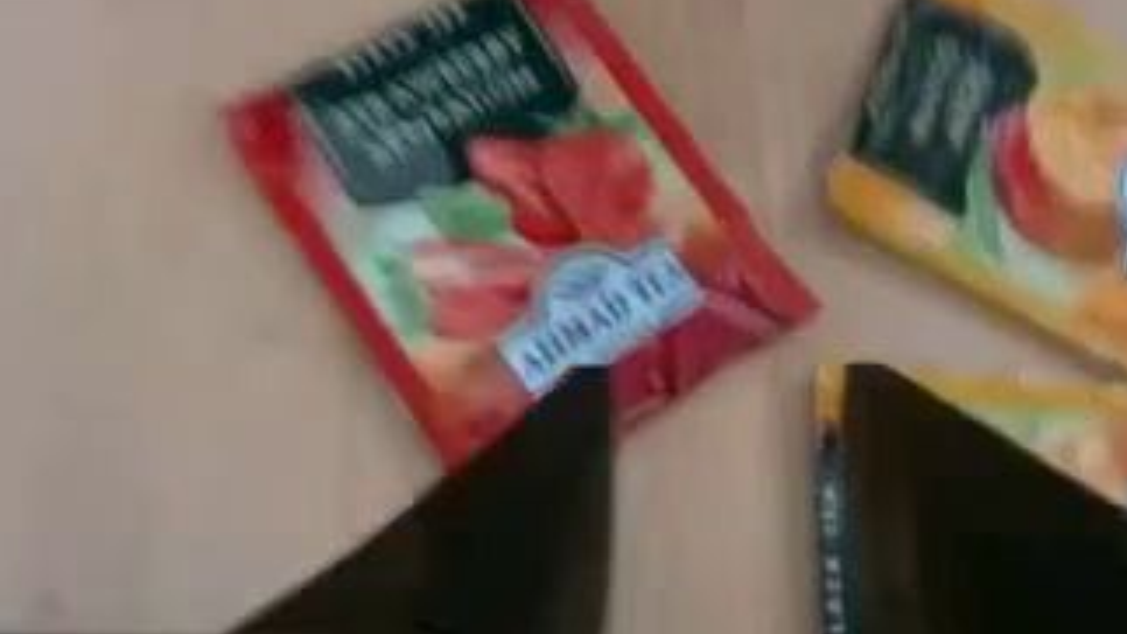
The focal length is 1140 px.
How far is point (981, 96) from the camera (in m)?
0.21
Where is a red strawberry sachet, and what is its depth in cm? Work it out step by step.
Location: (505, 208)
Edges: (393, 28), (649, 412)
Span in pixels = √((649 - 393)² + (412 - 28)²) = 462 px
Real span ≈ 7.5 cm
Distance from the camera = focal length · real span / span in pixels = 1140 · 7.5 / 462 = 18.5 cm
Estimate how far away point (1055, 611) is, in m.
0.07
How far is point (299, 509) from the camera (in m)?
0.15
